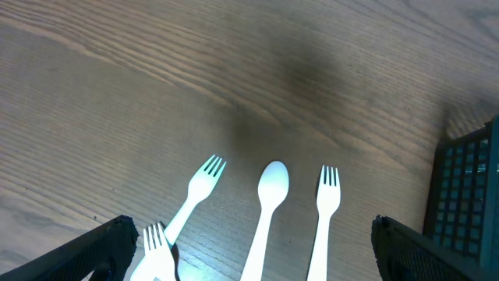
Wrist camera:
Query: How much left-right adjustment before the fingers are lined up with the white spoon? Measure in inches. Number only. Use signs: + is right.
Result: +1.0
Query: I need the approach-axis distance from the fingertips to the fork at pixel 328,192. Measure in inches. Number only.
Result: 6.2
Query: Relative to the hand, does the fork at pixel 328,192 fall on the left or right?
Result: right
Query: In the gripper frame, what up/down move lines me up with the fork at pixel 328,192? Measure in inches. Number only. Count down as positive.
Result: +4.1
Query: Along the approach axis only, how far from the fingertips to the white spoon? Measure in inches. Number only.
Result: 6.5
